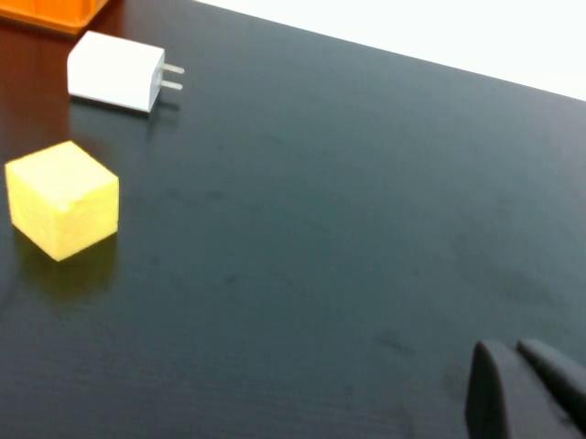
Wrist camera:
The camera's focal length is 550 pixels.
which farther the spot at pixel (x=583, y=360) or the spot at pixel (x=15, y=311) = spot at pixel (x=583, y=360)
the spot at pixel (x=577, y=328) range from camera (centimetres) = 31.3
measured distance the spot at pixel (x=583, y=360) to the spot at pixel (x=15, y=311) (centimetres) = 28.0
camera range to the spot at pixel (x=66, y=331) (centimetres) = 23.7
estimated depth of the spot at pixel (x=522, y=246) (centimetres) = 35.9
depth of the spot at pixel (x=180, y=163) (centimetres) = 34.0
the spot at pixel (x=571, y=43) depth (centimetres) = 54.2
